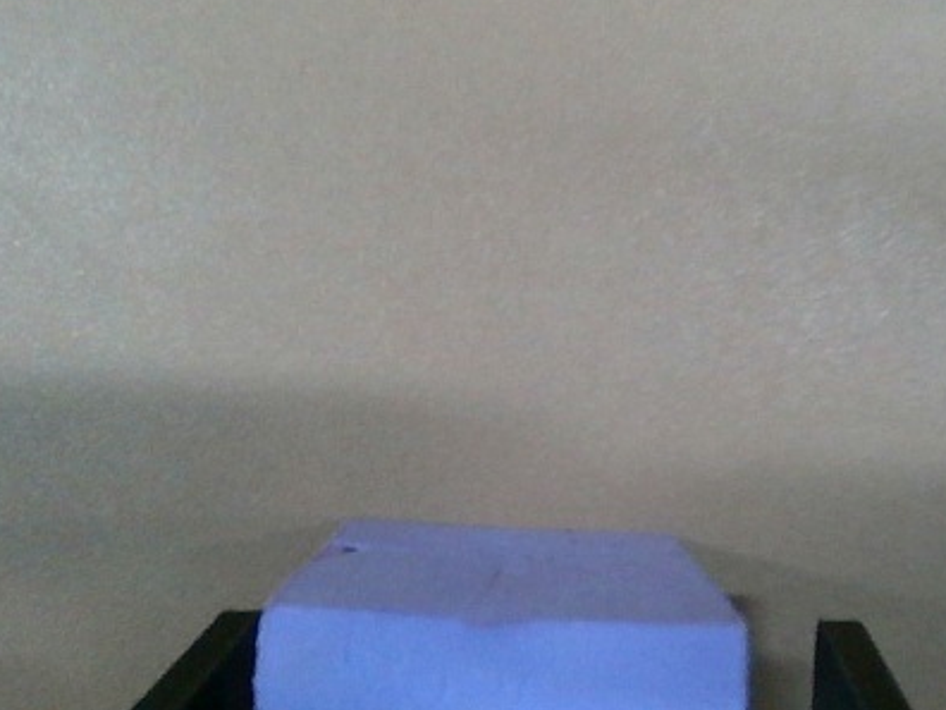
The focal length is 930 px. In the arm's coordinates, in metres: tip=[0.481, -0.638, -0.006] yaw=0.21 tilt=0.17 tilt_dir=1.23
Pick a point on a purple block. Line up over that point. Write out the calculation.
Purple block: at (505, 701)
Spot straight below the gripper: (544, 666)
Offset right in the picture ~ -0.005 m
Offset up in the picture ~ 0.013 m, ignoring height (the point only appears below the landing spot because of the viewpoint)
Picture right, in the arm's axes = (cos(yaw), sin(yaw)) = (cos(0.21), sin(0.21)) = (0.978, 0.208)
Picture up, in the arm's axes = (-sin(yaw), cos(yaw)) = (-0.208, 0.978)
Move = offset right * picture right + offset up * picture up = -0.005 * (0.978, 0.208) + 0.013 * (-0.208, 0.978) = (-0.008, 0.012) m
Target = tip + move = (0.481, -0.638) + (-0.008, 0.012) = (0.473, -0.626) m
Distance to move = sqrt((-0.008)**2 + 0.012**2) = 0.014 m
Lined up before the move (within 0.02 m)? 0.014 < 0.02, so yes
